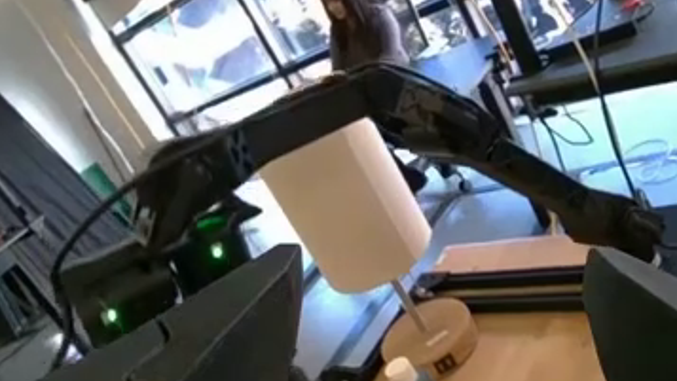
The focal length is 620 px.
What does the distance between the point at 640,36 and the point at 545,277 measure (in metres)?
0.54

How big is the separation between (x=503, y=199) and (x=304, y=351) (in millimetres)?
1215

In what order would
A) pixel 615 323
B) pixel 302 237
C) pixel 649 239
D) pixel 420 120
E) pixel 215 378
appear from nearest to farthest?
1. pixel 215 378
2. pixel 615 323
3. pixel 420 120
4. pixel 649 239
5. pixel 302 237

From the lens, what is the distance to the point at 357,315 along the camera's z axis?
113.29 inches

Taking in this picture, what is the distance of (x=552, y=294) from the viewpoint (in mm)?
830

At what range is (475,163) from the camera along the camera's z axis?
1.946 feet

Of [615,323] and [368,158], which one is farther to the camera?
[368,158]

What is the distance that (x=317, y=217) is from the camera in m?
0.76

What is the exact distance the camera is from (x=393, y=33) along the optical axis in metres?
3.09

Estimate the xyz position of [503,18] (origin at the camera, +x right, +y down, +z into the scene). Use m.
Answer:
(0.339, -0.353, 1.220)

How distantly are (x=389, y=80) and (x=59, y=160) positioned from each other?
17.642ft

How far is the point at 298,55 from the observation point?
4.51 m

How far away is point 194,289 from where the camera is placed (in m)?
0.47

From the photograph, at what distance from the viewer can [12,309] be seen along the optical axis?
4652mm

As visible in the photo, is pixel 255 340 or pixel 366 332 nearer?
pixel 255 340

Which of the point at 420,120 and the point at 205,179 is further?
the point at 420,120

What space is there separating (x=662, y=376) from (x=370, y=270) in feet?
2.30

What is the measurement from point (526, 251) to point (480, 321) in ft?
0.47

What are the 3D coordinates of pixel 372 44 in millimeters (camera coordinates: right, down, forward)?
(176, -732, 3045)

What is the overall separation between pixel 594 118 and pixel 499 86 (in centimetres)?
64.5

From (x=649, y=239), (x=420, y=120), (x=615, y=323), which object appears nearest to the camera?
(x=615, y=323)

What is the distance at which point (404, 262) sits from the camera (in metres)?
0.77

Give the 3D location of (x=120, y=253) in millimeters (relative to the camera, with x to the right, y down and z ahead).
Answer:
(-155, 44, 454)
